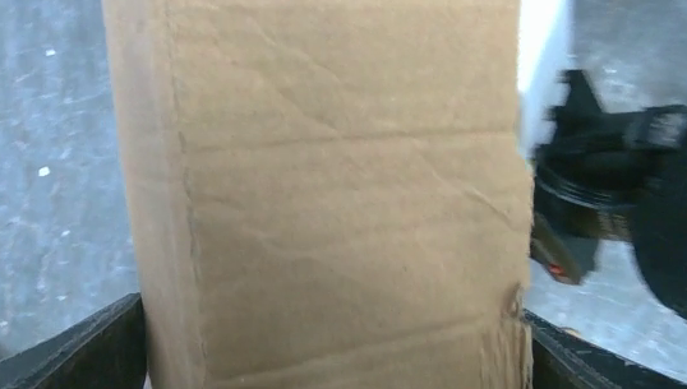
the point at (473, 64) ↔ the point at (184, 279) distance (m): 0.063
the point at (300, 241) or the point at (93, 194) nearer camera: point at (300, 241)
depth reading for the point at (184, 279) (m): 0.087
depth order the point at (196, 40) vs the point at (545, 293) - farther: point at (545, 293)
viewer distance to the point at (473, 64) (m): 0.102
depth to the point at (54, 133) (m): 0.450
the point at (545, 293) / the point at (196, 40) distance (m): 0.327
